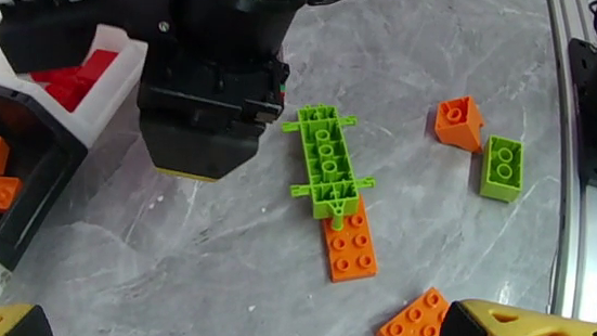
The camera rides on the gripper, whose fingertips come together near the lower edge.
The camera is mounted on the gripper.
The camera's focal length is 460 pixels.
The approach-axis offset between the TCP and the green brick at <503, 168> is 20.1 centimetres.
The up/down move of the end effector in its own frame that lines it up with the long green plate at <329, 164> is 10.0 centimetres down.
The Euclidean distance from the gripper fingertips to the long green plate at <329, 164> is 24.4 centimetres.
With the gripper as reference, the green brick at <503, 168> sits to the right.
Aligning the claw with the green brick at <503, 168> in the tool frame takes 20.2 centimetres right and 10.2 centimetres down.
